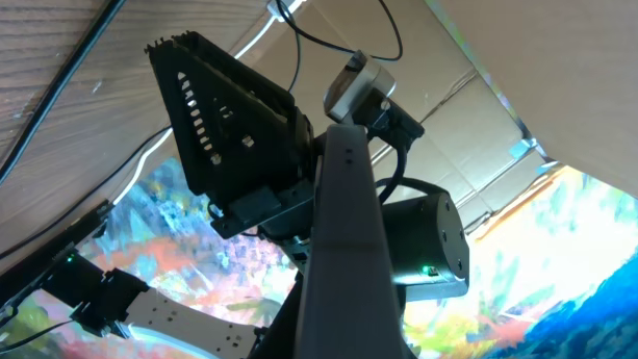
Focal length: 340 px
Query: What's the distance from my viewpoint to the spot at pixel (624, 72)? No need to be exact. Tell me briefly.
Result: Somewhere near 443 mm.
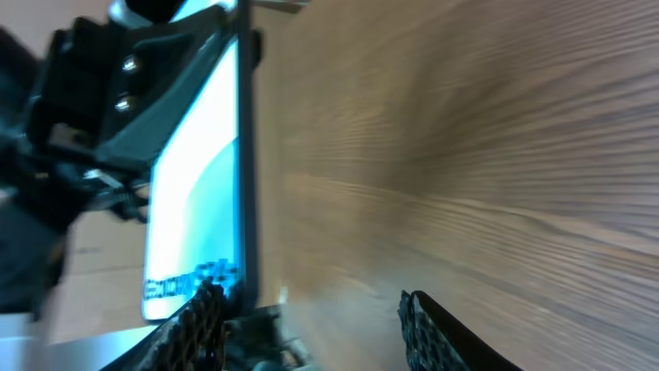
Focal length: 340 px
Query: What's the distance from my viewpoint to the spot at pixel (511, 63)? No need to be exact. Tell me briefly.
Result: Somewhere near 290 mm.
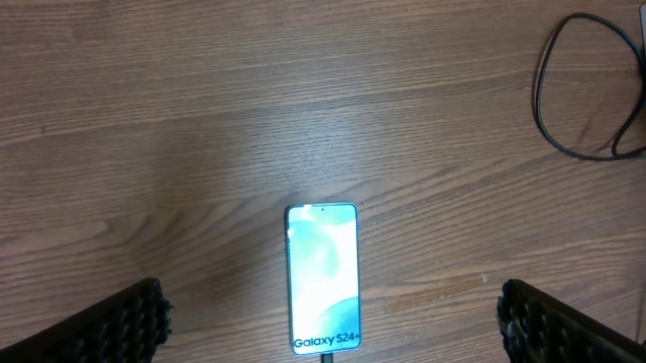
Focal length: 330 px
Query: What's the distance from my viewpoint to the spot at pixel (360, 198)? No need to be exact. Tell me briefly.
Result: Somewhere near 360 mm.
